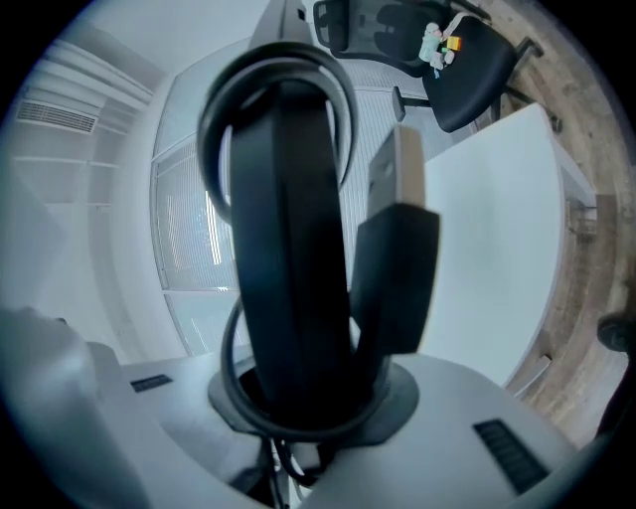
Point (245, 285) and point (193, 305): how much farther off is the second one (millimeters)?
773 millimetres

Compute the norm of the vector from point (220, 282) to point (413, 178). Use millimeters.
991 millimetres

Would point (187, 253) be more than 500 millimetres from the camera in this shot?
Yes

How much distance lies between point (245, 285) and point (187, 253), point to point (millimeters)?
1085 millimetres

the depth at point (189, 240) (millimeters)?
765 millimetres

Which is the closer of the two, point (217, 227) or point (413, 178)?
Point (413, 178)

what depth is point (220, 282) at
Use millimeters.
795 millimetres

